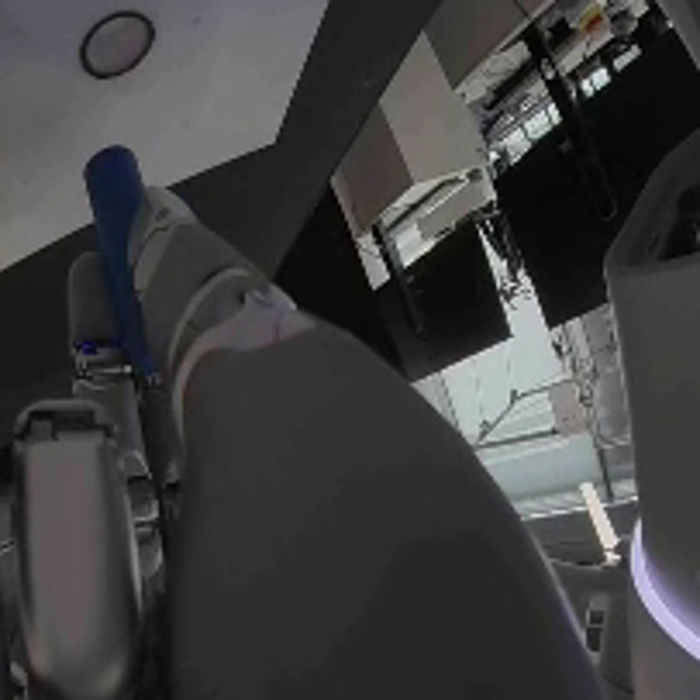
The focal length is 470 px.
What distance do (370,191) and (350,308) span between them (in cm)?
31.7

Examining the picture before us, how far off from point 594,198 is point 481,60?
336 mm

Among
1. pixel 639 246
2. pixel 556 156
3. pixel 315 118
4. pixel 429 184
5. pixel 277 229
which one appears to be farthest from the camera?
pixel 429 184

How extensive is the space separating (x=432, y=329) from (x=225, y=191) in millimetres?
1453

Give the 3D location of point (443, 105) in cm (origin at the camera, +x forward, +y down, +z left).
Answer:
(149.1, -65.2, -32.4)

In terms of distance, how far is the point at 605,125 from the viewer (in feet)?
2.944

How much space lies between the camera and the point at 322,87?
0.227 metres

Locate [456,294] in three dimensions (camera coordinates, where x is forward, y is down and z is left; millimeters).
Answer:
(1612, -155, -372)

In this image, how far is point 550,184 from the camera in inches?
41.29

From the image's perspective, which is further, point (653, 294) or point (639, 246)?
point (639, 246)

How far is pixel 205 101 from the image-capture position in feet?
0.564

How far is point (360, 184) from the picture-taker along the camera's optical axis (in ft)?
5.020

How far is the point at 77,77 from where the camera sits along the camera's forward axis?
0.373 feet

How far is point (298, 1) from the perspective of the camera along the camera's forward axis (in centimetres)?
15.2

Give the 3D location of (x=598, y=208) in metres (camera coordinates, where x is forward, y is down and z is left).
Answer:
(0.932, -0.247, -0.537)

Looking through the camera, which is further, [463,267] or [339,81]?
[463,267]

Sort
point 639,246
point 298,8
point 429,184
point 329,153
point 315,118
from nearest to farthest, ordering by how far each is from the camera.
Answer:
point 298,8
point 639,246
point 315,118
point 329,153
point 429,184

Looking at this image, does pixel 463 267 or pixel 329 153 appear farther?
pixel 463 267

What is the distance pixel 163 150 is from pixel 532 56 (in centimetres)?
98.7

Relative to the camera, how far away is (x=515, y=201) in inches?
44.95

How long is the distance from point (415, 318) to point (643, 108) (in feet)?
3.018

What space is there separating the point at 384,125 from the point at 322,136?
45.95 inches

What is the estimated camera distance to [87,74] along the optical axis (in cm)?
11.5
